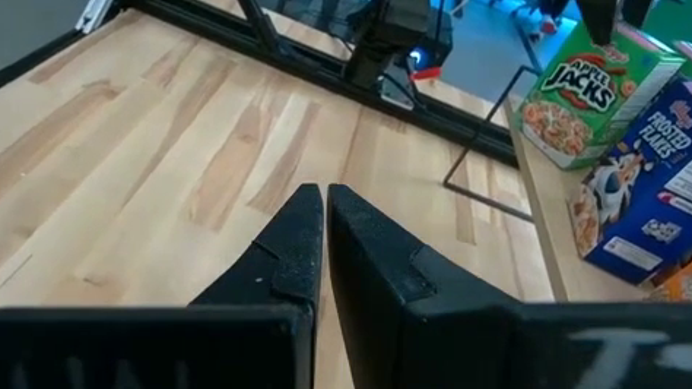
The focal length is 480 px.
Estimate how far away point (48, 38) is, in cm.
64.4
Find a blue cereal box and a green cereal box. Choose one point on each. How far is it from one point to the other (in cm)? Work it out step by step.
Blue cereal box: at (664, 187), depth ≈ 28.5 cm
Green cereal box: at (600, 82), depth ≈ 39.3 cm
Difference in the image plane ≈ 8.1 cm
Depth difference = 39.3 − 28.5 = 10.8 cm
Straight-line distance = √(difference in the image plane² + depth difference²) = √(8.1² + 10.8²) = 13.5 cm
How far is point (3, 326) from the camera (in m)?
0.034
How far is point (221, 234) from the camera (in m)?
0.439
